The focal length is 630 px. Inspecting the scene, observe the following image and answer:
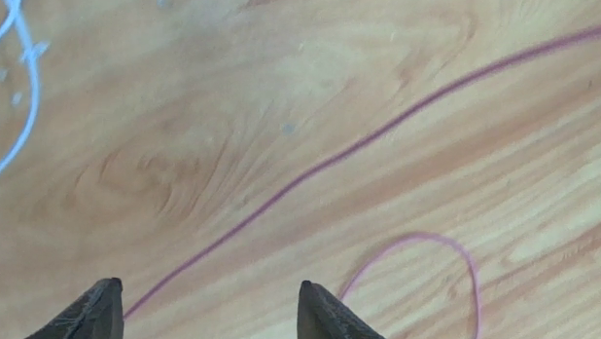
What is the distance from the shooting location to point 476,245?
0.802ft

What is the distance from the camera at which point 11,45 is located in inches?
6.43

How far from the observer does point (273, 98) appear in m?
0.199

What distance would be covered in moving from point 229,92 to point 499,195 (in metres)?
0.112

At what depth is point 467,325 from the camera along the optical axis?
25.2cm

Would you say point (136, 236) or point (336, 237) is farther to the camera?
point (336, 237)

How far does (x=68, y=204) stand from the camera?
17.8cm

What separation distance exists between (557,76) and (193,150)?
136 mm

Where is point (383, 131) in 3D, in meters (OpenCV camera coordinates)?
(0.027, -0.012, 0.217)

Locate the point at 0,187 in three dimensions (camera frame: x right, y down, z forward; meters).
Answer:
(-0.085, 0.005, 0.169)

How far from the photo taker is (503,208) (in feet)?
0.807

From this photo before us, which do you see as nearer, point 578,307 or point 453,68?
point 453,68

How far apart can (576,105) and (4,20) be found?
0.199 metres

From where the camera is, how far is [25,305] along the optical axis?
0.178 metres

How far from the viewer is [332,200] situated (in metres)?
0.215

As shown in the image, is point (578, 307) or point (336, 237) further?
point (578, 307)

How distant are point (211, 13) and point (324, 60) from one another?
3.9cm

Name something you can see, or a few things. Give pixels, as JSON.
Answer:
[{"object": "single pink cable", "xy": [413, 238]}]
